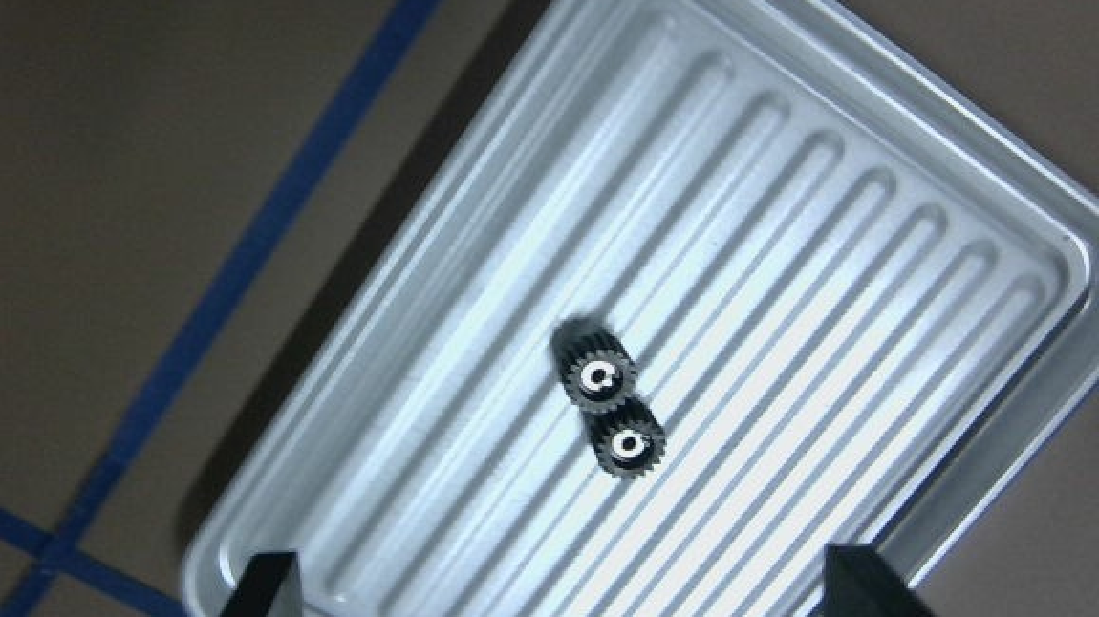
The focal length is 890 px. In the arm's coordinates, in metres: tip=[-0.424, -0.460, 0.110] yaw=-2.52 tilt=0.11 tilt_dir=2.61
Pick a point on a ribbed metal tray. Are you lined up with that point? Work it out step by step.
Ribbed metal tray: pixel (841, 276)
Spot straight below the gripper: (514, 368)
Error right in the image ≈ 0.097 m
Error up in the image ≈ 0.026 m
Image right, in the arm's axes = (cos(yaw), sin(yaw)) = (cos(-2.52), sin(-2.52)) = (-0.813, -0.582)
Image up, in the arm's axes = (-sin(yaw), cos(yaw)) = (0.582, -0.813)
Move = error right × image right + error up × image up = 0.097 × (-0.813, -0.582) + 0.026 × (0.582, -0.813) = (-0.064, -0.078) m
New position = tip + move = (-0.424, -0.460) + (-0.064, -0.078) = (-0.488, -0.538) m
Distance to move = √((-0.064)² + (-0.078)²) = 0.101 m
Lined up (within 0.02 m)? 0.101 ≥ 0.02, so no
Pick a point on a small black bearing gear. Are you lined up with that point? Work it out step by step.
Small black bearing gear: pixel (625, 438)
Spot straight below the gripper: (514, 368)
Error right in the image ≈ 0.032 m
Error up in the image ≈ -0.022 m
Image right, in the arm's axes = (cos(yaw), sin(yaw)) = (cos(-2.52), sin(-2.52)) = (-0.813, -0.582)
Image up, in the arm's axes = (-sin(yaw), cos(yaw)) = (0.582, -0.813)
Move = error right × image right + error up × image up = 0.032 × (-0.813, -0.582) + (-0.022) × (0.582, -0.813) = (-0.039, -0.001) m
New position = tip + move = (-0.424, -0.460) + (-0.039, -0.001) = (-0.463, -0.461) m
Distance to move = √((-0.039)² + (-0.001)²) = 0.039 m
Lined up (within 0.02 m)? 0.039 ≥ 0.02, so no
